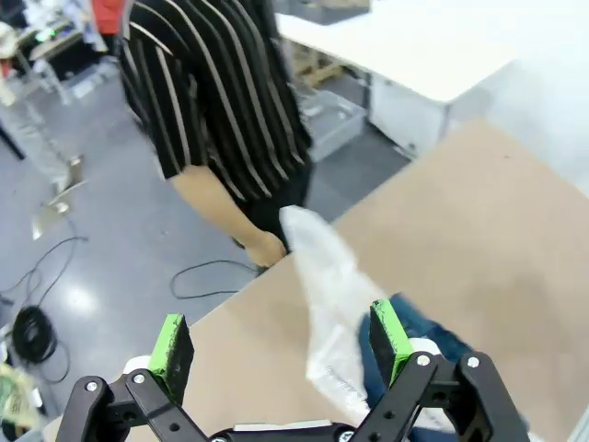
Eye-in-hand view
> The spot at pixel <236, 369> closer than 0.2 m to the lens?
no
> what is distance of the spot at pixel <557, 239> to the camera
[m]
0.52 m
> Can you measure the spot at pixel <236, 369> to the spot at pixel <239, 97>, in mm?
437 mm
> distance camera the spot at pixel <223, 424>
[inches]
17 in
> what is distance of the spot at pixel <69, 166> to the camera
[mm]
2034 mm
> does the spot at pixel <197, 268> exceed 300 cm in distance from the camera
no
